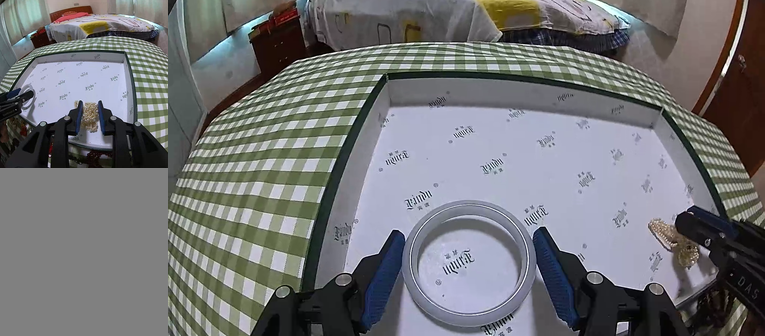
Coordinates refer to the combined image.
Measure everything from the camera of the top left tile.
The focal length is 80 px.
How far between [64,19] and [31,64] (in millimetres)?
1889

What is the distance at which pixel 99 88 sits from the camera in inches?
6.40

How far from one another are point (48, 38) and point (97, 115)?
225.5 cm

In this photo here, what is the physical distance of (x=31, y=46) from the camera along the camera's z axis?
6.048 feet

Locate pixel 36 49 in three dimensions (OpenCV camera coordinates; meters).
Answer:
(-0.409, -0.285, 0.538)

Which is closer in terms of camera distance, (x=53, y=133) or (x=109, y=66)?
(x=53, y=133)

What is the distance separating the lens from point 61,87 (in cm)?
18.5

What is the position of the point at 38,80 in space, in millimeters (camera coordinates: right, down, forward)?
(-142, -9, 220)

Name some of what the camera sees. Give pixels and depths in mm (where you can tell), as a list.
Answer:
- box [77, 54]: 225 mm
- green-checked tablecloth [161, 84]

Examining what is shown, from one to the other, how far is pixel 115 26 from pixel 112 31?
0.064 metres

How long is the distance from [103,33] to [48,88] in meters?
0.527

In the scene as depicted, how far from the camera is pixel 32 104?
16.7 cm

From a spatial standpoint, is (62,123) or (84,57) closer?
(62,123)

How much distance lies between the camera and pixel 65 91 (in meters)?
0.175

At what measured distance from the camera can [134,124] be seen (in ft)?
0.198

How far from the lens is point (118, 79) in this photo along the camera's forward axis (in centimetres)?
16.7

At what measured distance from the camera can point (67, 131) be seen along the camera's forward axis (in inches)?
2.55

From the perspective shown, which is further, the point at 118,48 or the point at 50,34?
the point at 50,34
